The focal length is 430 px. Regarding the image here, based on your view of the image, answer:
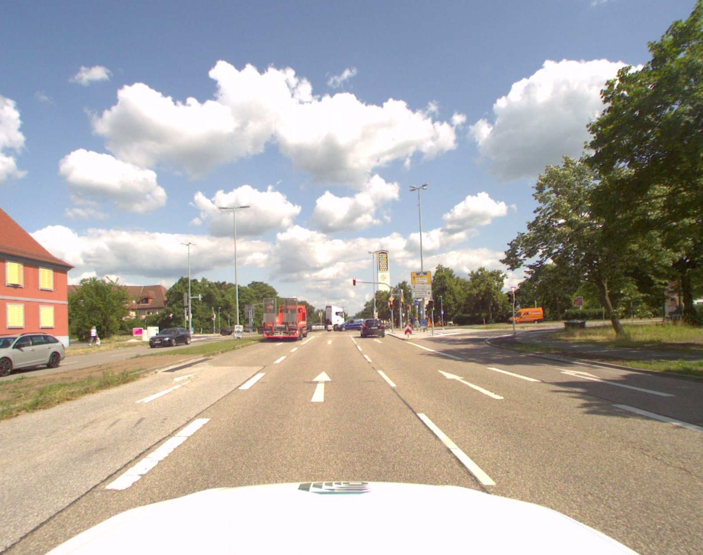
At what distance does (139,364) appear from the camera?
566 inches

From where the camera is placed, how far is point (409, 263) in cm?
4312

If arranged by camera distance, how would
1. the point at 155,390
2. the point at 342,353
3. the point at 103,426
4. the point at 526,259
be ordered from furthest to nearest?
the point at 526,259
the point at 342,353
the point at 155,390
the point at 103,426

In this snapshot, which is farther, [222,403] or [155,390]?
[155,390]

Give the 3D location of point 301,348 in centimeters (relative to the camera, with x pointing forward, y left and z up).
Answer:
(2355, 286, -397)

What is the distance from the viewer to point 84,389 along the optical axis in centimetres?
891

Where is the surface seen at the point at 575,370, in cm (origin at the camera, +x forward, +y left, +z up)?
(1254, -639, -267)

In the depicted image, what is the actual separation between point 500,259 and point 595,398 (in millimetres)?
19925

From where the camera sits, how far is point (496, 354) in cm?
1828

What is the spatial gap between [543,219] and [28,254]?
33.6 meters

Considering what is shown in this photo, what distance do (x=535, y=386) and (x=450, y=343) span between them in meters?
16.6

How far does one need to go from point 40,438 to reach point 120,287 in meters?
42.0

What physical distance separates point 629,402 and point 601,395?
2.42 feet

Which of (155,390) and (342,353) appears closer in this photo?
(155,390)

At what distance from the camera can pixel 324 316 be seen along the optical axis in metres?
65.4

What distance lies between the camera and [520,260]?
85.9 feet

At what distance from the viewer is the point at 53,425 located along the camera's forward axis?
6.06 meters

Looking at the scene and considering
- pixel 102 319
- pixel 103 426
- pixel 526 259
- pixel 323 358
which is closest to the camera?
pixel 103 426

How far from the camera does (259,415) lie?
674 cm

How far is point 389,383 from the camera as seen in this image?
10246mm

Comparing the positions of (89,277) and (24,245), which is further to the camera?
(89,277)

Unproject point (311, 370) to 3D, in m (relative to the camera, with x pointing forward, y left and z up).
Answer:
(13.16, 1.29, -2.88)

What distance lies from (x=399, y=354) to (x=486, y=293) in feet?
195
